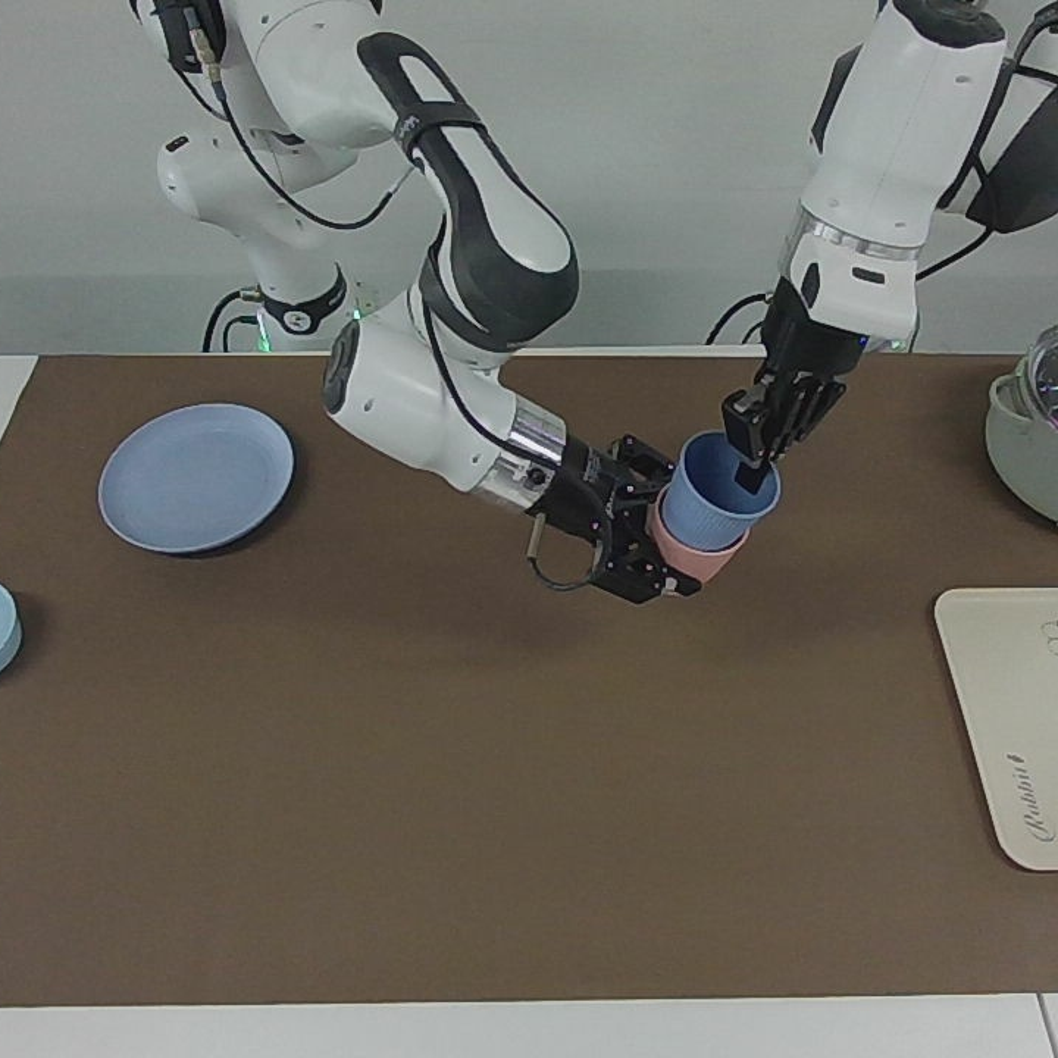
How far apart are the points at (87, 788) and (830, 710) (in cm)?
75.0
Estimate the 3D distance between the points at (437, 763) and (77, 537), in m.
0.52
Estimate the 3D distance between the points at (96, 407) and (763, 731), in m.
0.93
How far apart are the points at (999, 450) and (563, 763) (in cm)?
64.7
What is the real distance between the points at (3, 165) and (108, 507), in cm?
100.5
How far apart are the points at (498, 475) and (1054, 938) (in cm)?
65.5
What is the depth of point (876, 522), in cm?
108.7
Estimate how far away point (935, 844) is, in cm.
86.6
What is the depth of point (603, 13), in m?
1.48
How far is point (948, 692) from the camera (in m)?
0.95
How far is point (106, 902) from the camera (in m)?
0.82
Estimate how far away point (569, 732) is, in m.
0.93
